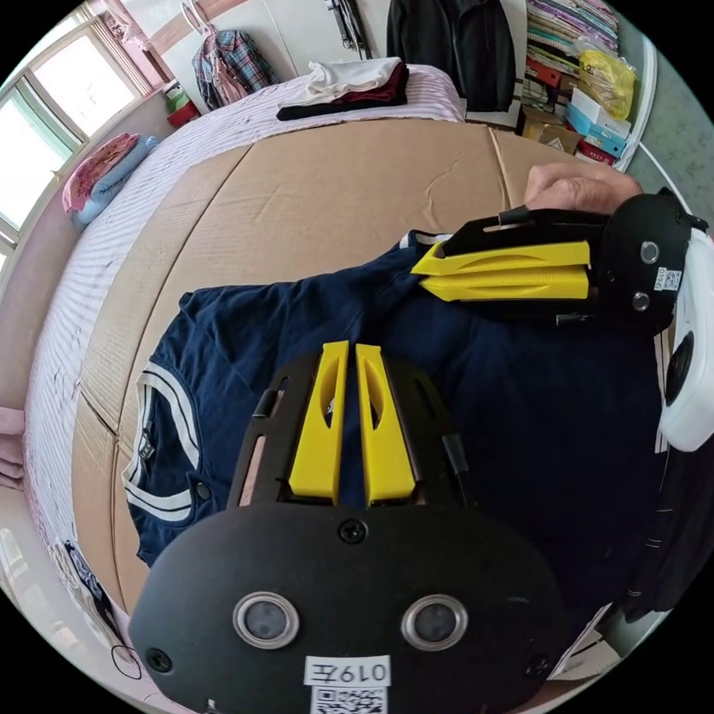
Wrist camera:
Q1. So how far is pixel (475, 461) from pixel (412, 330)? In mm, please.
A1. Somewhere around 151mm.

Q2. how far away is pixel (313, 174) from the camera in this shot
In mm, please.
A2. It's 380mm away.

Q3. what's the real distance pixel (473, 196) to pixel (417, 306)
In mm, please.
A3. They're about 226mm apart.

